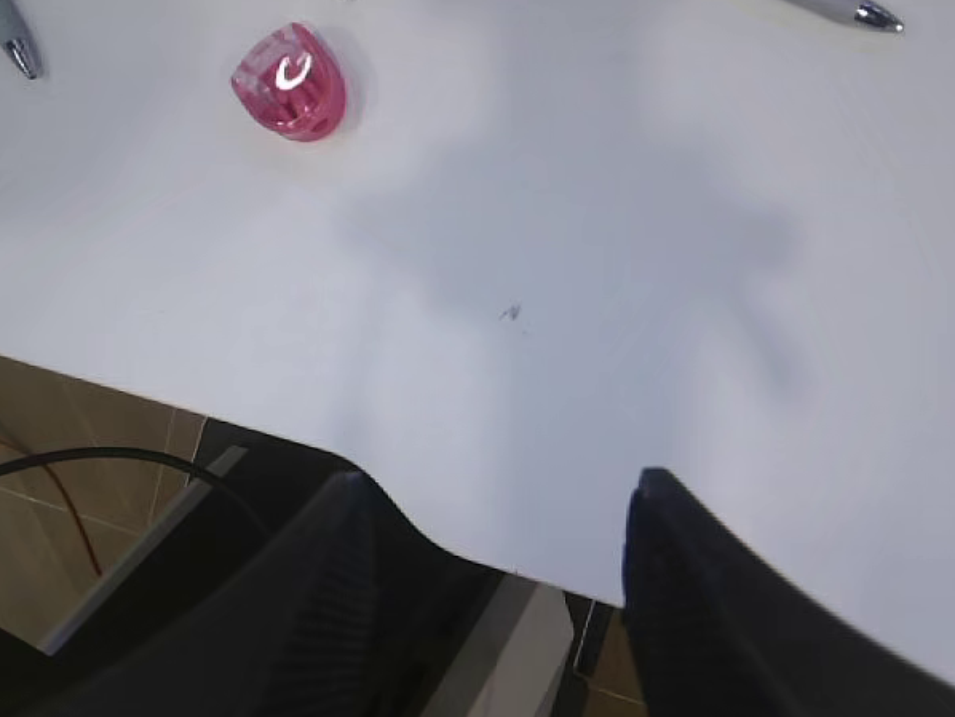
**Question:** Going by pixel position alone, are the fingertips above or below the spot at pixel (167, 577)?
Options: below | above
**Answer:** above

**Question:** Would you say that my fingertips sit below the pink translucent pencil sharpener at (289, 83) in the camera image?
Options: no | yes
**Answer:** yes

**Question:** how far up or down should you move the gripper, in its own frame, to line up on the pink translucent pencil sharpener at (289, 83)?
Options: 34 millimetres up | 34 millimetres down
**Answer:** 34 millimetres up

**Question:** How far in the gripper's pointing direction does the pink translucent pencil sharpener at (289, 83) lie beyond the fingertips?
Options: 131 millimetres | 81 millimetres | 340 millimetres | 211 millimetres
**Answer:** 211 millimetres

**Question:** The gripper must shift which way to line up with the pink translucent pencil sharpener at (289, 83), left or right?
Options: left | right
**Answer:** left

